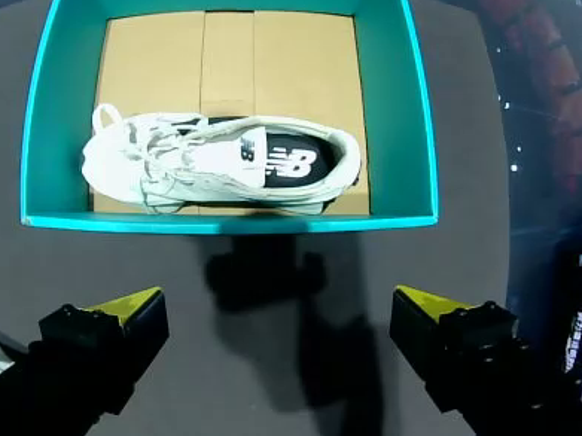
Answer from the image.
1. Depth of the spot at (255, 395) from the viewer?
377mm, roughly.
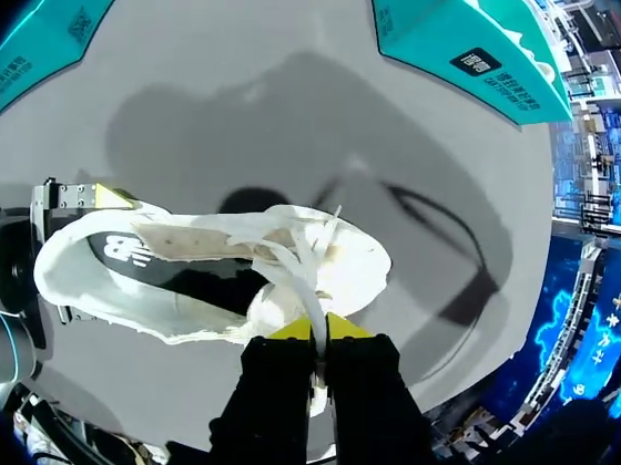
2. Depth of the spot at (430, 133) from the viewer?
250mm, roughly.
